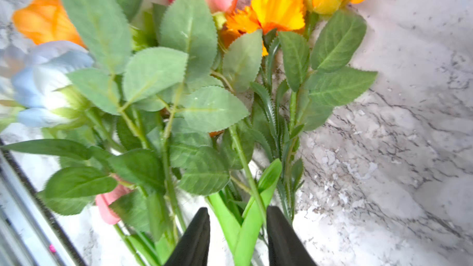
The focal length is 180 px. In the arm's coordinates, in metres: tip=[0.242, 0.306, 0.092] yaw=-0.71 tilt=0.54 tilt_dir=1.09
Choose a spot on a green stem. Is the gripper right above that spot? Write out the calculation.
Green stem: pixel (237, 142)
Where the gripper would land: (244, 185)
Gap right in the image ≈ -0.004 m
Gap up in the image ≈ 0.036 m
Image right, in the arm's axes = (cos(yaw), sin(yaw)) = (cos(-0.71), sin(-0.71)) = (0.758, -0.652)
Image up, in the arm's axes = (-sin(yaw), cos(yaw)) = (0.652, 0.758)
Move = gap right * image right + gap up * image up = -0.004 * (0.758, -0.652) + 0.036 * (0.652, 0.758) = (0.020, 0.030) m
Goal = tip + move = (0.242, 0.306) + (0.020, 0.030) = (0.262, 0.336) m
Length of the move = sqrt(0.020^2 + 0.030^2) = 0.036 m
Lined up (within 0.02 m)? 0.036 >= 0.02, so no
